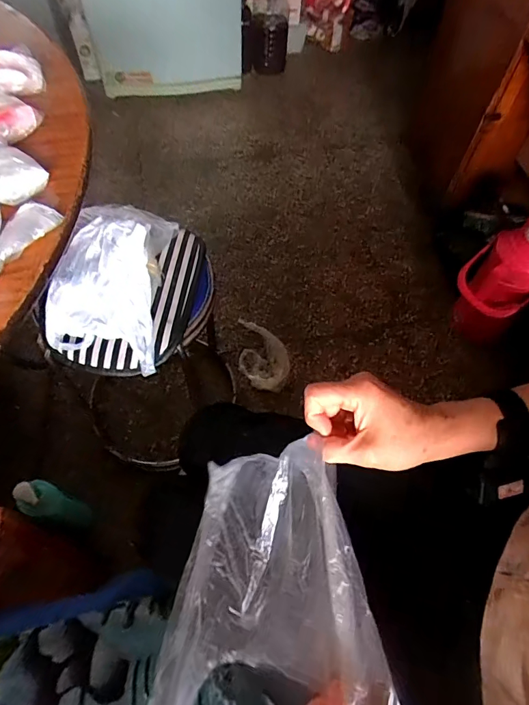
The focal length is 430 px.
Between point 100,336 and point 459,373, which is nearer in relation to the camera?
point 100,336

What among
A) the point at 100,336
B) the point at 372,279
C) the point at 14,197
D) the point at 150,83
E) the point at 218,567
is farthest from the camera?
the point at 150,83

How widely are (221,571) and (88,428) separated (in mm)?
705

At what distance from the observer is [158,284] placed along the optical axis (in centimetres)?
68.5

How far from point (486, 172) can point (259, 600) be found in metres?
1.206

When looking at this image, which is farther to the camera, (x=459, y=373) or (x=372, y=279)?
(x=372, y=279)

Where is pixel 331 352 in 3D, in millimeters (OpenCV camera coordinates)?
(186, 0, 1193)

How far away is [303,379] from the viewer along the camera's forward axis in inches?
43.88

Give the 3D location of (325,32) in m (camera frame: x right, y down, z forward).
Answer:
(0.293, -1.532, 2.064)

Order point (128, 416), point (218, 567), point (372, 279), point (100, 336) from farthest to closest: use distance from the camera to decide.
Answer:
point (372, 279)
point (128, 416)
point (100, 336)
point (218, 567)

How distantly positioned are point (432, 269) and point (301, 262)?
0.393 meters

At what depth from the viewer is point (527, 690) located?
0.292 m

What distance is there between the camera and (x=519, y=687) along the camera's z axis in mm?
298

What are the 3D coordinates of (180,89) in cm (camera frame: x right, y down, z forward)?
(-32.7, -102.7, 167.7)

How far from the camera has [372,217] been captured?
1.391m

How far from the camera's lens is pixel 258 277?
4.372 ft

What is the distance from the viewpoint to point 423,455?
362 millimetres

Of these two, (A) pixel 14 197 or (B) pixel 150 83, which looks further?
(B) pixel 150 83

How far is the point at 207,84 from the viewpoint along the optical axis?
5.694 ft

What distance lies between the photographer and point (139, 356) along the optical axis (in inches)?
24.65

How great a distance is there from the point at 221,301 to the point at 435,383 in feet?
2.107

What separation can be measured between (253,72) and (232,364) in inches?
59.03

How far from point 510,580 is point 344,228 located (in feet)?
4.106
